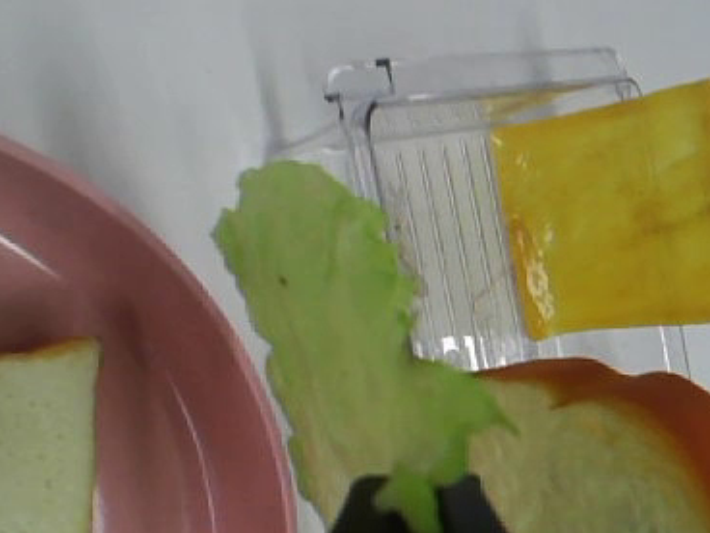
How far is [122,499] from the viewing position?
23.1 cm

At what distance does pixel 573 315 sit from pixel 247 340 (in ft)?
0.445

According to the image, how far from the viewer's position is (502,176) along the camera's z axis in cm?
34.9

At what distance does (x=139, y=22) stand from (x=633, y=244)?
179mm

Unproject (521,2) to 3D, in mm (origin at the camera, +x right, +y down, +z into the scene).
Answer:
(65, -102, 371)

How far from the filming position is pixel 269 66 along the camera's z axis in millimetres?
288

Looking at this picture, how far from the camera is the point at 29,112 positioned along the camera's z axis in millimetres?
239

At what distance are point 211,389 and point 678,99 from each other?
7.08 inches

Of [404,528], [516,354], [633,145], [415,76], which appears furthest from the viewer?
[516,354]

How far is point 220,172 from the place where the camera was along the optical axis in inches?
10.75

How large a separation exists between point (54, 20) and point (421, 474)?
0.178 m

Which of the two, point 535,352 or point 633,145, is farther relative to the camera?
point 535,352

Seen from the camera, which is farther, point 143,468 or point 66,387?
point 143,468

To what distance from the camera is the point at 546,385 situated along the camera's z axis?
214 millimetres

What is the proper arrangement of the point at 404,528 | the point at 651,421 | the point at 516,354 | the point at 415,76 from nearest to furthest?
the point at 404,528 → the point at 651,421 → the point at 415,76 → the point at 516,354

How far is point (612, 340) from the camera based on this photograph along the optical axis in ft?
1.252

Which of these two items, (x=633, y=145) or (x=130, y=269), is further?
(x=633, y=145)

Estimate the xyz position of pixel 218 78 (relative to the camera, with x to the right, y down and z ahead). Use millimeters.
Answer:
(-38, -53, 276)

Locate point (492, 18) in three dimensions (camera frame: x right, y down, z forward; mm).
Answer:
(52, -93, 359)

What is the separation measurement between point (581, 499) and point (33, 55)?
6.62 inches

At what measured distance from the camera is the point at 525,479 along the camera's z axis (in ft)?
0.721

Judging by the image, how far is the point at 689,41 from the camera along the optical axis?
0.453 m

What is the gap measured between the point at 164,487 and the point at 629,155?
0.626 feet
